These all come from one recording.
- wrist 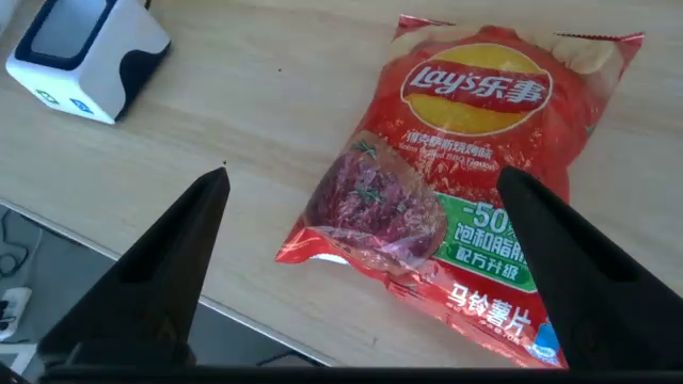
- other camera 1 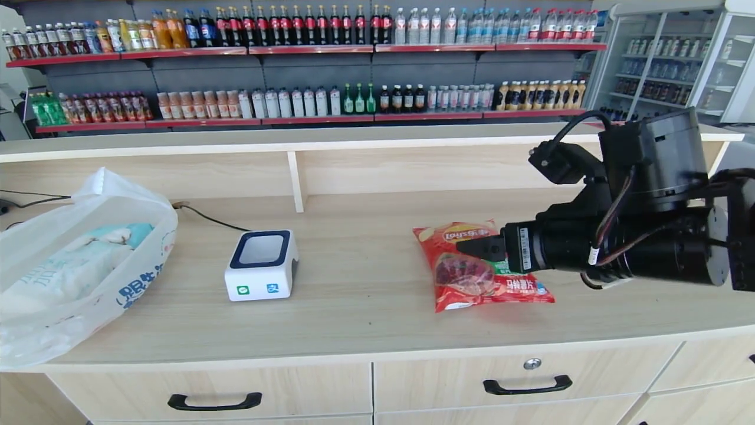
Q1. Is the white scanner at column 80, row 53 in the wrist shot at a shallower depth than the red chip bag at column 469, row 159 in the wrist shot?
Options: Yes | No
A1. No

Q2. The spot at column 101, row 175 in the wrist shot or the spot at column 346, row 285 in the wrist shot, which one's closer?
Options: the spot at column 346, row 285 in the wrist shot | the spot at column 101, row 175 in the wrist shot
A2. the spot at column 346, row 285 in the wrist shot

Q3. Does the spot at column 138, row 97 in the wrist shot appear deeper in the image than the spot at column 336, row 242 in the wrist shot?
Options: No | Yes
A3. Yes

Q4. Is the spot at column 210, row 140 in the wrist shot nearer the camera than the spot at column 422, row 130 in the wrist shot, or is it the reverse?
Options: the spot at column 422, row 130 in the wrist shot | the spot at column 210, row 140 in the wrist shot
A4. the spot at column 422, row 130 in the wrist shot

